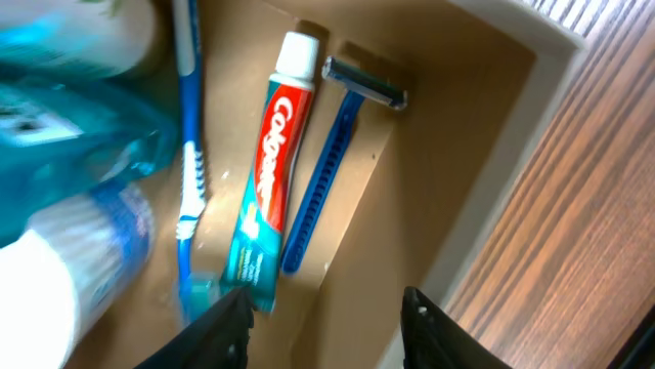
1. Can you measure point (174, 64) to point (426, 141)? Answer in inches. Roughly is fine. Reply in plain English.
The distance from point (174, 64) to point (426, 141) is 5 inches.
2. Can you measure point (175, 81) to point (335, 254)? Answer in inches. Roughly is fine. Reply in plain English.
The distance from point (175, 81) to point (335, 254) is 5 inches.
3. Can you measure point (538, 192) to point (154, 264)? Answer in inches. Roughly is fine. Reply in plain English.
The distance from point (538, 192) to point (154, 264) is 9 inches.
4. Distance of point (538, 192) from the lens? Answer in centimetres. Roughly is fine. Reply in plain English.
Point (538, 192) sits 20 centimetres from the camera.
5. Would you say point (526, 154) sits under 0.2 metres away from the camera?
yep
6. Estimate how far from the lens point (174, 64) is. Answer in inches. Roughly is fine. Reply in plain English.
The range from the camera to point (174, 64) is 6 inches.
